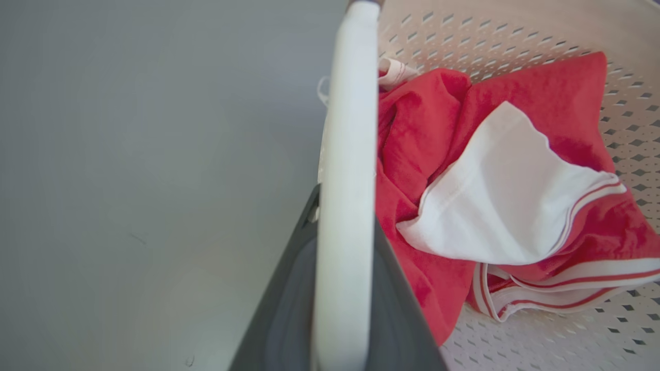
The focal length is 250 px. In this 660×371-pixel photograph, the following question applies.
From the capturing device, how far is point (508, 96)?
0.395 feet

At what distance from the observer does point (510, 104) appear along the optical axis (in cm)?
11.7

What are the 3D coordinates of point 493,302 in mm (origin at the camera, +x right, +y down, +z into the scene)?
(108, 83, 163)

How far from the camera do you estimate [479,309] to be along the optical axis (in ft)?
0.544

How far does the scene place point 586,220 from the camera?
0.125 metres

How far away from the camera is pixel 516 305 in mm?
160

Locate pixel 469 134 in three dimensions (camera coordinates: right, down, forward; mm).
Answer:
(69, -21, 123)

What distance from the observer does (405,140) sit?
118 mm

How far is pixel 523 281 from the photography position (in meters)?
0.159

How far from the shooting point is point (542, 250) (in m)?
0.120

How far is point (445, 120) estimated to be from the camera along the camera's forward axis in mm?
122

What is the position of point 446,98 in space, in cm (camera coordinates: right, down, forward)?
(5.7, -3.8, 12.2)
